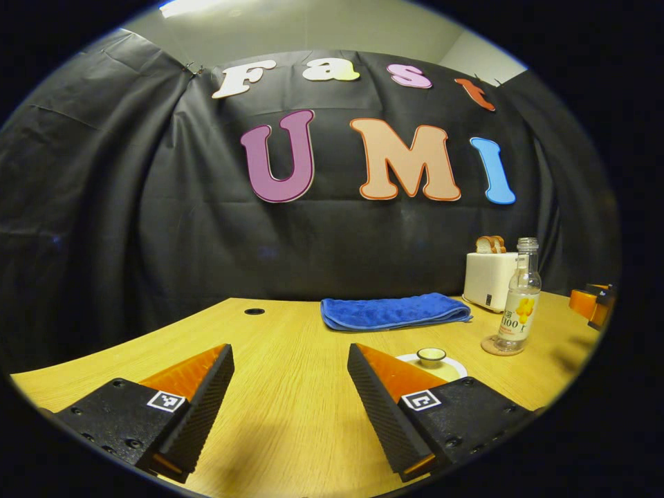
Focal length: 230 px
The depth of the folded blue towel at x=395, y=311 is 46.6 cm.
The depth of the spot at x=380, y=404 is 8.0 cm.
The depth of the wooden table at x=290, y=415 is 15.9 cm.
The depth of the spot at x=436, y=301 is 51.3 cm.
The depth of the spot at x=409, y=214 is 64.0 cm.
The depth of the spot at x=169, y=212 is 55.2 cm.
